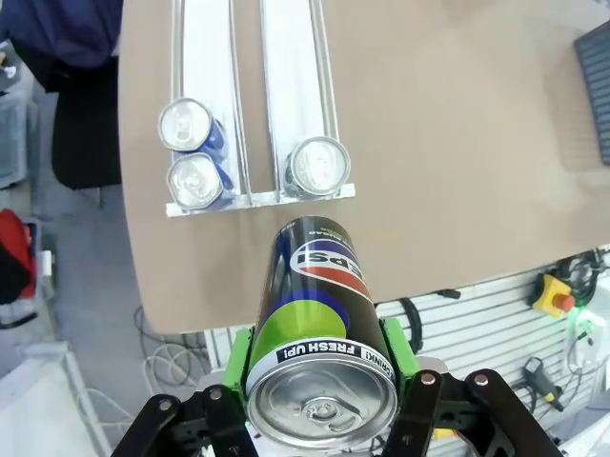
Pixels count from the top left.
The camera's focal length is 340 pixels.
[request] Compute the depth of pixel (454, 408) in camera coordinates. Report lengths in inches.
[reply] 3.7 in
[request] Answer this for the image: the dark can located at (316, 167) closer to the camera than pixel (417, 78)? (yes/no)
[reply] yes
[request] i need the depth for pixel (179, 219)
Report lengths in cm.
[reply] 43.2 cm
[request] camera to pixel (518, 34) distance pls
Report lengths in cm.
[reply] 46.4 cm
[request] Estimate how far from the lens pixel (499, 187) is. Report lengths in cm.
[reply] 48.6 cm
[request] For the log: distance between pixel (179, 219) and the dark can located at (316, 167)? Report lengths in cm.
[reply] 22.4 cm
